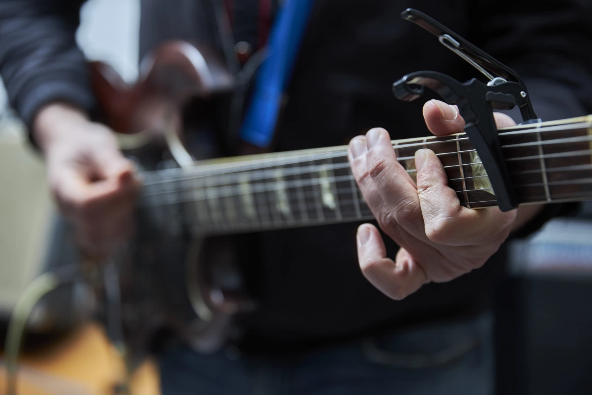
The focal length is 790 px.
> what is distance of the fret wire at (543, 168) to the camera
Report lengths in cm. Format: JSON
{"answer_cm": 49.2}
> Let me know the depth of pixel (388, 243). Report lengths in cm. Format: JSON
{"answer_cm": 57.0}
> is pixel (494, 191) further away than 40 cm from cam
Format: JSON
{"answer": true}
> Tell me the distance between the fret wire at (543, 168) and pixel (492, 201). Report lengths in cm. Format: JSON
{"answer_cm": 3.8}
